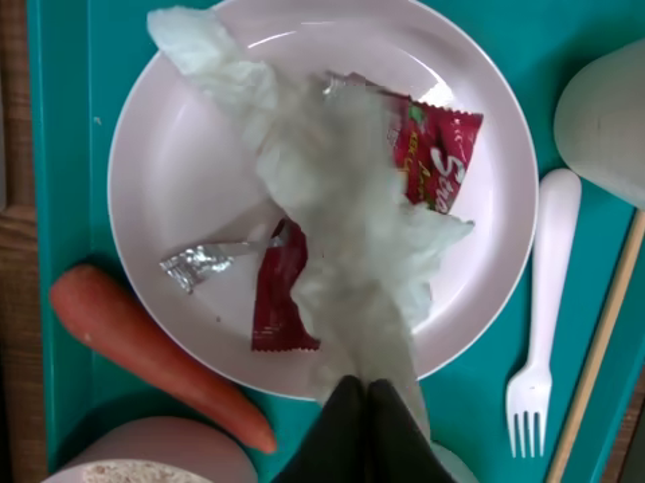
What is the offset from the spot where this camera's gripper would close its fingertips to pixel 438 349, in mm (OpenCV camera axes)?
(49, 20, 117)

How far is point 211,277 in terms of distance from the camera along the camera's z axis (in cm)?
22.1

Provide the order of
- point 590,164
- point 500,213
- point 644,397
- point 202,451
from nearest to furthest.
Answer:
1. point 590,164
2. point 500,213
3. point 202,451
4. point 644,397

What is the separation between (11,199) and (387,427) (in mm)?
223

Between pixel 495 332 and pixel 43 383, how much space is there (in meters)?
0.244

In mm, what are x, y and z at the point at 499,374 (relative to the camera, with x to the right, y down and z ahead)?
(98, 75, 234)

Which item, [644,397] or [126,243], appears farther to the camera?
[644,397]

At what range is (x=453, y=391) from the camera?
9.35 inches

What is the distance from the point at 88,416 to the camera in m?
0.248

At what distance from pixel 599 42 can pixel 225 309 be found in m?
0.218

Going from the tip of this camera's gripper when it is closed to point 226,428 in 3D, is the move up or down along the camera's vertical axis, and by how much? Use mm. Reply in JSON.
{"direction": "down", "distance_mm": 63}

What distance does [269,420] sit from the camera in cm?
24.6

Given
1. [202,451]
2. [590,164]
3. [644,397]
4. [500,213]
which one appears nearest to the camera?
[590,164]

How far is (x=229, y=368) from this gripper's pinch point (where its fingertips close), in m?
0.135

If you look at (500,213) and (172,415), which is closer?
(500,213)

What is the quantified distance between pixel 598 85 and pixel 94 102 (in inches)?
8.31

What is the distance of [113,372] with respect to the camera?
0.793ft

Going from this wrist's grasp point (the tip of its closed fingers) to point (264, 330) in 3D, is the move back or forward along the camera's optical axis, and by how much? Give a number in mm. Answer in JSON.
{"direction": "forward", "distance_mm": 127}

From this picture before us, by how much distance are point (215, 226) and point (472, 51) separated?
13.7 cm

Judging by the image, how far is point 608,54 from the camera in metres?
0.173

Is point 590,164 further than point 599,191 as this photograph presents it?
No

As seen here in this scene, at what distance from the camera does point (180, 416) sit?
24.7cm

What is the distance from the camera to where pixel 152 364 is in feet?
0.688

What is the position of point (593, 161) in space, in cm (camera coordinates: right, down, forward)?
(10.6, -3.1, 16.1)

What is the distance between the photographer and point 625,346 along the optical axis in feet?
0.712

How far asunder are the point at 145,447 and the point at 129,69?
0.172 meters

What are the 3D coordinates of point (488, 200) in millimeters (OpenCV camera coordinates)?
(79, -19, 201)
